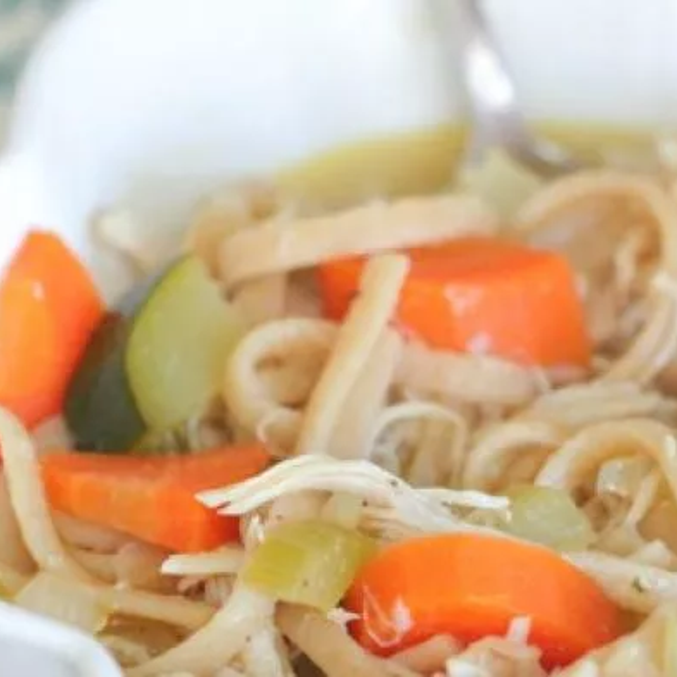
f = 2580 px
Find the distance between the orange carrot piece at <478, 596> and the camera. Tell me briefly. In camera coordinates, the orange carrot piece at <478, 596> has a depth of 23.5 centimetres.
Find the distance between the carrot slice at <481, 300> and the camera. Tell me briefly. In camera coordinates, the carrot slice at <481, 300> has a depth of 27.4 centimetres.
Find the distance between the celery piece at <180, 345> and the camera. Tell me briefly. In camera coordinates, the celery piece at <180, 345> has a depth of 27.1 centimetres.
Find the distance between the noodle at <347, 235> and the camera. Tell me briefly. In camera coordinates, the noodle at <347, 235> has a depth of 28.3 centimetres.
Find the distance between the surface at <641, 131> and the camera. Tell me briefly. In camera coordinates, the surface at <641, 131> has a depth of 31.0 centimetres.
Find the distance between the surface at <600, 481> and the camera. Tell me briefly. In camera coordinates, the surface at <600, 481> has a depth of 25.8 centimetres.
